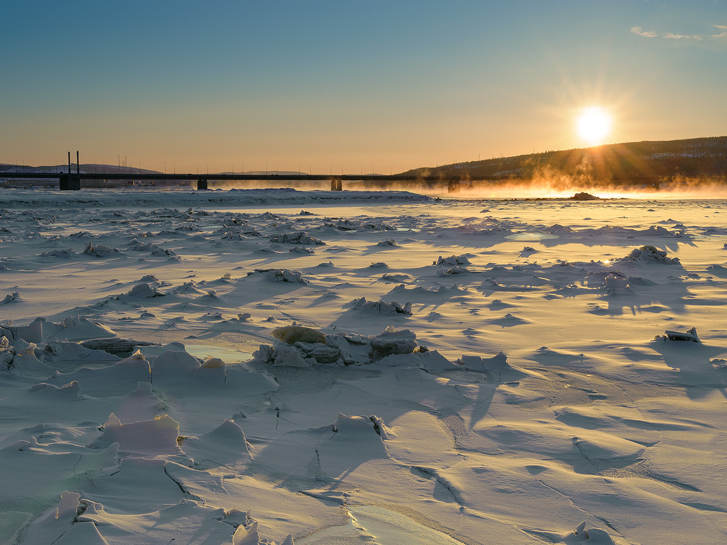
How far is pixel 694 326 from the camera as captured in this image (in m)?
4.52

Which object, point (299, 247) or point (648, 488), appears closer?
point (648, 488)

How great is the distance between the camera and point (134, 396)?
296 cm

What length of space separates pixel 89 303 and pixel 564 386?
438 cm

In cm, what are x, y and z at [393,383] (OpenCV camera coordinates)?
(18, 67, 336)

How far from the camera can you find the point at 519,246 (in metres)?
10.4

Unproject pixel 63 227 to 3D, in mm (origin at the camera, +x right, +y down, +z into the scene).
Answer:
(-7657, -1146, 14389)

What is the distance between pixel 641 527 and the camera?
1883 millimetres

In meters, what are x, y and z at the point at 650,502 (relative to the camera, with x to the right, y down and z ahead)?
(1.06, 0.85, 2.03)

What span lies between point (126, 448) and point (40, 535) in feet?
1.90

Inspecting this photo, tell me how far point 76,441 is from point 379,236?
34.1 ft

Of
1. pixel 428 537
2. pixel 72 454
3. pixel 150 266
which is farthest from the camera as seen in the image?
pixel 150 266

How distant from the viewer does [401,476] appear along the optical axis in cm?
223

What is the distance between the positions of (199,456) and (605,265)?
676 cm

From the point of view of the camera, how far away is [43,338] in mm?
4000

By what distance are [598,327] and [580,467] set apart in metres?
2.50

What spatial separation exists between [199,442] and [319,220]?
15.5 m

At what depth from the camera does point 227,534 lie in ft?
5.77

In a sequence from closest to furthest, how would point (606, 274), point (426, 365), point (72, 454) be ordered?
point (72, 454) → point (426, 365) → point (606, 274)

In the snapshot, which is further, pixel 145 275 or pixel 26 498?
pixel 145 275

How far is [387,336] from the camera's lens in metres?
4.00

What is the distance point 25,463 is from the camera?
212 centimetres

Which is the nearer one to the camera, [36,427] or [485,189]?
[36,427]
